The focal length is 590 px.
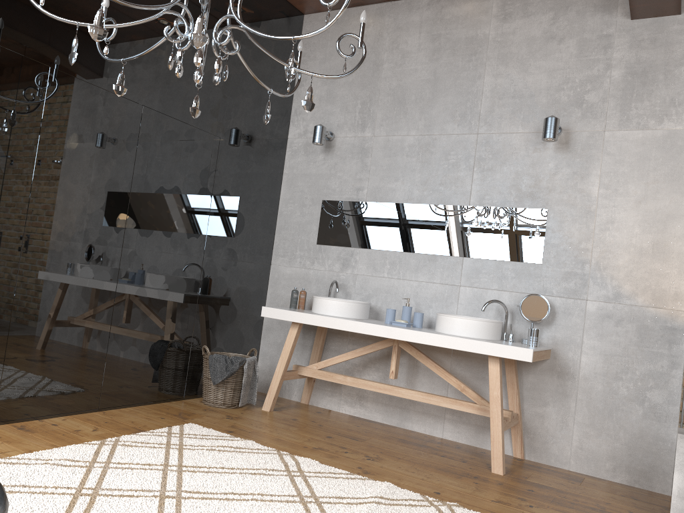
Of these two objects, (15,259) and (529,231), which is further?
(529,231)

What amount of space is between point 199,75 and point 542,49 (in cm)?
261

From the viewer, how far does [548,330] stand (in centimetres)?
397

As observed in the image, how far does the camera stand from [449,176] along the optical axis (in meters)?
4.45

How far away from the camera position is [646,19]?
388cm

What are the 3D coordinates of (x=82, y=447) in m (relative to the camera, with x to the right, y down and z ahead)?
(-1.33, 0.97, 3.03)

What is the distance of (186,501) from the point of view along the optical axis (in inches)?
97.8

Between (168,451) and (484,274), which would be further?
(484,274)

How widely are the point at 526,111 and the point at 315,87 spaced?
73.5 inches

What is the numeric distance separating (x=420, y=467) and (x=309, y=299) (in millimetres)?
1877

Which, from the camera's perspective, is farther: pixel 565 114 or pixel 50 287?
pixel 565 114

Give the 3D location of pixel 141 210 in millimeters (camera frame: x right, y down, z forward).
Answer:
(-1333, -305, 3946)

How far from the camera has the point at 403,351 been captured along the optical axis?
4.48 meters

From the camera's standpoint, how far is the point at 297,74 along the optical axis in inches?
208

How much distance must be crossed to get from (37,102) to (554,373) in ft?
11.7

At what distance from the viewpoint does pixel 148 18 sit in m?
2.59

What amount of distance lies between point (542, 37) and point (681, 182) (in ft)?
4.58

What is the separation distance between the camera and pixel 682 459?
9.19 feet

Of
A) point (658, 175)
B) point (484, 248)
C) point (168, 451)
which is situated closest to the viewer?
point (168, 451)

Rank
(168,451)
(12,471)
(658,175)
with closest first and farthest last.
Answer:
(12,471)
(168,451)
(658,175)

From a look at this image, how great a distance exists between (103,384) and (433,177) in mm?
2736

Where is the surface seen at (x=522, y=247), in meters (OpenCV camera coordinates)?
(1.25, -0.06, 4.11)

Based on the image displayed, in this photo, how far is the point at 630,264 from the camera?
3.76m
